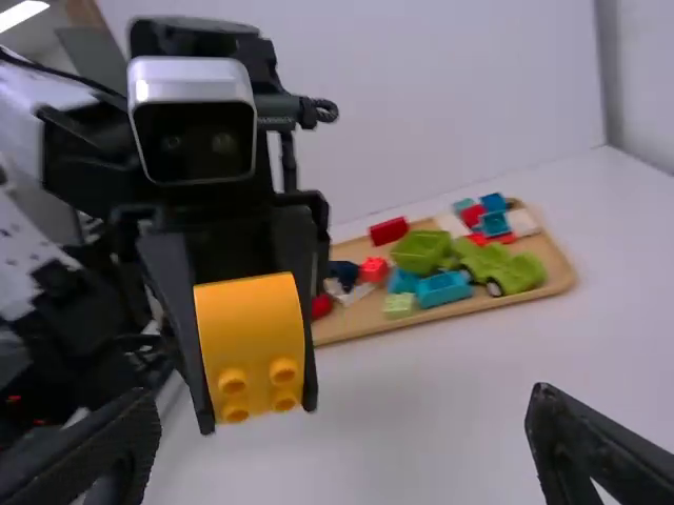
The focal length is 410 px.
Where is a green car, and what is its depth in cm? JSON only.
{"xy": [520, 274], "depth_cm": 45.5}
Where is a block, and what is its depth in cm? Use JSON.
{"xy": [392, 230], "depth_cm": 67.8}
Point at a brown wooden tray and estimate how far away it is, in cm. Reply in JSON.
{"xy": [361, 320], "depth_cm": 52.0}
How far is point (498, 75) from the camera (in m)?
0.705
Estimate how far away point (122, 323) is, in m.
0.425
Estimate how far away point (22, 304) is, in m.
0.356
